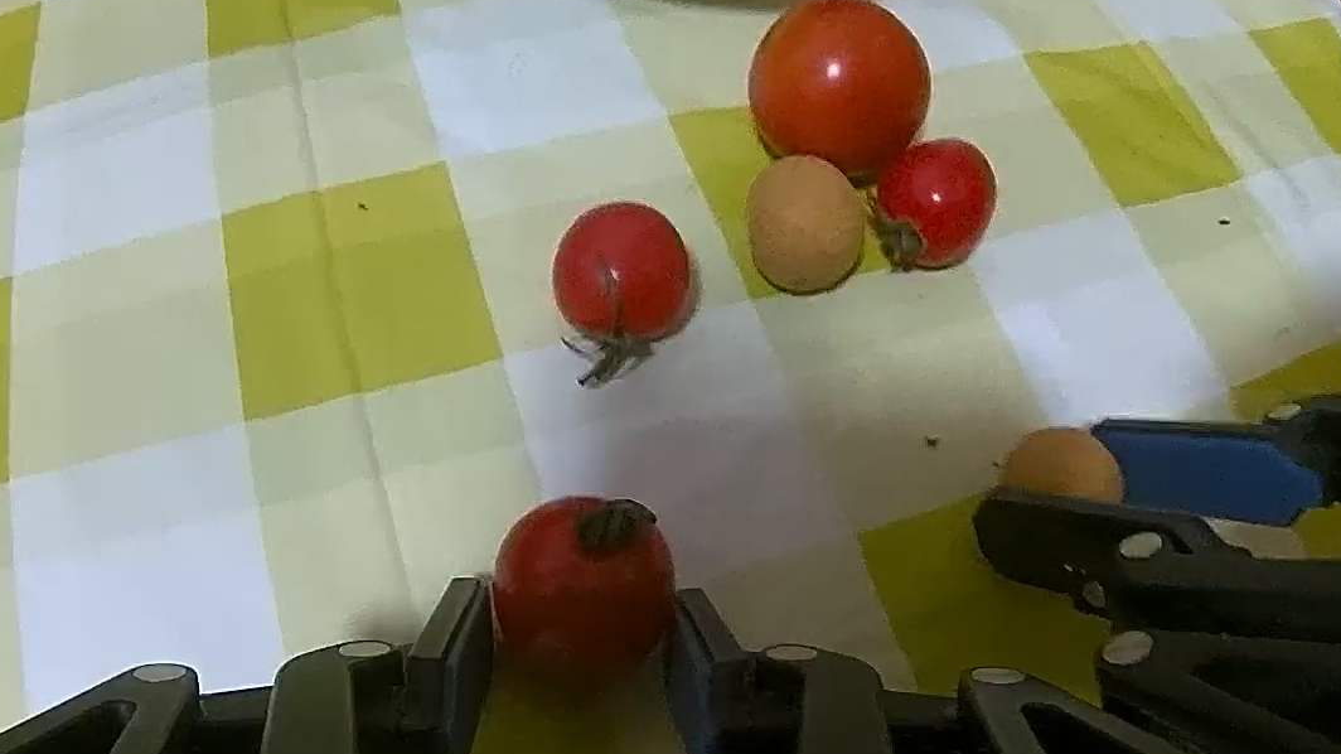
Input: Vertical direction only, in the image: which way is the oval cherry tomato at column 623, row 262 from the large tomato at column 840, row 80, up or down?
A. up B. down
Output: B
Input: Compared with the small red tomato at column 581, row 575, which side is the large tomato at column 840, row 80 on in the image, left or right?
A. left B. right
Output: B
Input: The large tomato at column 840, row 80: which way does the oval cherry tomato at column 623, row 262 have to move to get there, right or left?
A. right B. left
Output: A
Input: Vertically in the frame, which direction is the small red tomato at column 581, row 575 from the large tomato at column 840, row 80: down or up?
A. up B. down
Output: B
Input: Is the measured width of the small red tomato at column 581, row 575 above 6.3 cm?
A. Yes B. No
Output: B
